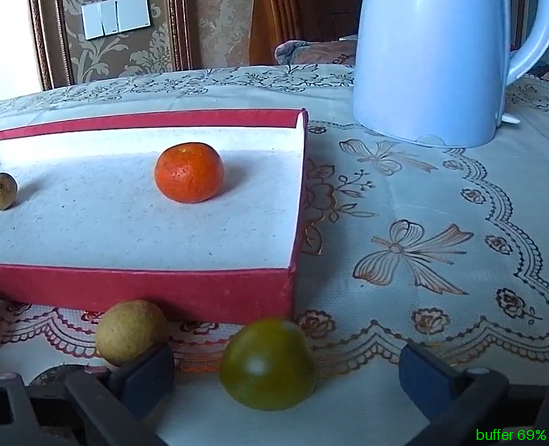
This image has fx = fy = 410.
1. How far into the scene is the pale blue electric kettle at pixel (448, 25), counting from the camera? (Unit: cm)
29.8
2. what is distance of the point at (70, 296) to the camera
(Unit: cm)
18.1
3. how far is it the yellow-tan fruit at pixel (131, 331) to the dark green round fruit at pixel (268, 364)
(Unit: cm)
5.8
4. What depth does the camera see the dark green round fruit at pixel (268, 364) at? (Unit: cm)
13.1
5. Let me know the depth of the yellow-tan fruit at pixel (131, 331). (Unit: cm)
15.1
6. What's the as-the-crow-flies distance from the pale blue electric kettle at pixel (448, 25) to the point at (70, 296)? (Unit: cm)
33.8
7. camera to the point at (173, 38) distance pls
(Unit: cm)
102.2
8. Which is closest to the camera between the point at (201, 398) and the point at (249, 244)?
point at (201, 398)
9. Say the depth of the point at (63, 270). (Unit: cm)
16.7
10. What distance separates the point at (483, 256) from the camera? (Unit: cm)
21.0
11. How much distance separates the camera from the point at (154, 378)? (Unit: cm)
11.5
